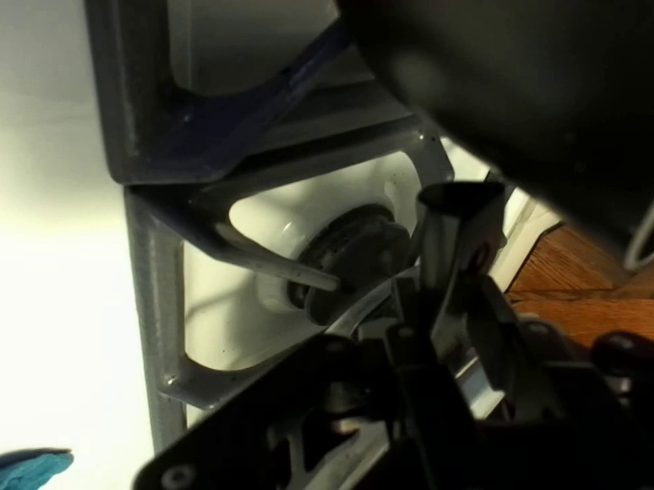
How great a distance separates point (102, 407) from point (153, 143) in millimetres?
133

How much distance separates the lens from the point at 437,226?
13.2cm

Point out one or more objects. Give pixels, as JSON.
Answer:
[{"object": "dark pot wall", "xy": [550, 103]}]

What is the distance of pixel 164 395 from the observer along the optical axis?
0.230 meters

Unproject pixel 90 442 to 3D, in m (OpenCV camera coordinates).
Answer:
(-0.106, 0.089, 0.230)

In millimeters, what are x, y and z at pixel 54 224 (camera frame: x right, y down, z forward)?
(-77, -6, 147)

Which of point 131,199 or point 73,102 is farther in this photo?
point 131,199

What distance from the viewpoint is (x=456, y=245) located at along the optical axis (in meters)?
0.131

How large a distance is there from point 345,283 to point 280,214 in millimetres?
48

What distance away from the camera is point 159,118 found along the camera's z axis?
5.50 inches

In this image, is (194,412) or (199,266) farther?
(194,412)

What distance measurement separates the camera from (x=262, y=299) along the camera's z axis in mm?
280

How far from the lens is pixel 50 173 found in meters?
0.136

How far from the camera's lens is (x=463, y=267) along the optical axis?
0.454ft

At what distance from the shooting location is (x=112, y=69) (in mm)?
125

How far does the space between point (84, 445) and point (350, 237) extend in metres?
0.160

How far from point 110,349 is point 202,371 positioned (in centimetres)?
5.0

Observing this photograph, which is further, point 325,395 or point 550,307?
point 550,307
